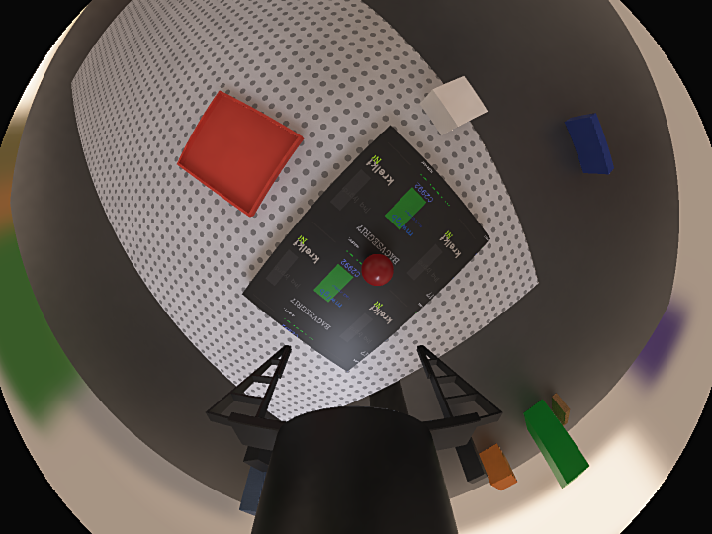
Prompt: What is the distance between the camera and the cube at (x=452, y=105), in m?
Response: 0.175m

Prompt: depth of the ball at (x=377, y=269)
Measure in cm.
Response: 21.5cm

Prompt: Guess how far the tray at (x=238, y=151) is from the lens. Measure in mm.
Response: 220mm

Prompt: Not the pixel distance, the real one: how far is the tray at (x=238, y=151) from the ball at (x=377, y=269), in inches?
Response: 8.0in

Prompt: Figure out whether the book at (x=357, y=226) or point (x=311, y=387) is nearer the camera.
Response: the book at (x=357, y=226)

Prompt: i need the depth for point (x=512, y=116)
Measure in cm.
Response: 77.5cm

